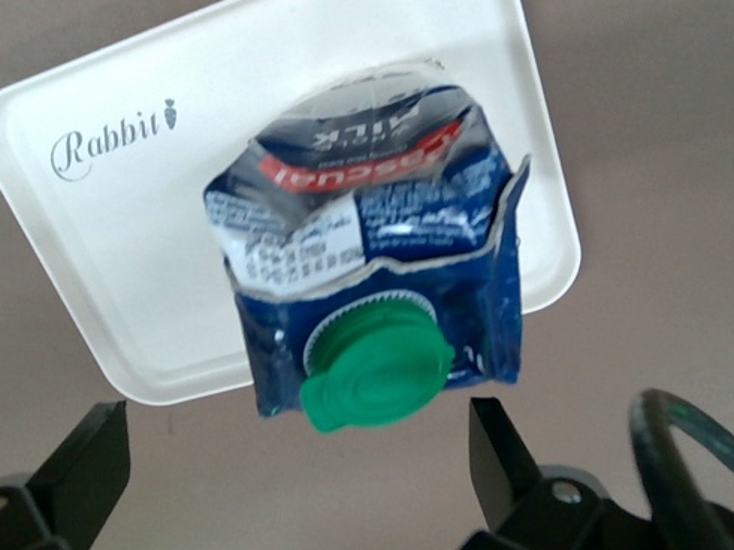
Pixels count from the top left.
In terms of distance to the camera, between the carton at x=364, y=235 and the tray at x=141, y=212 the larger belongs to the tray.
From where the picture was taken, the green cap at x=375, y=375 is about 12.0 centimetres away.
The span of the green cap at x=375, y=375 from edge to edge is 3.5 centimetres.
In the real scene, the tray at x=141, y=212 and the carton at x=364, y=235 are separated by 24.8 centimetres, point to point.
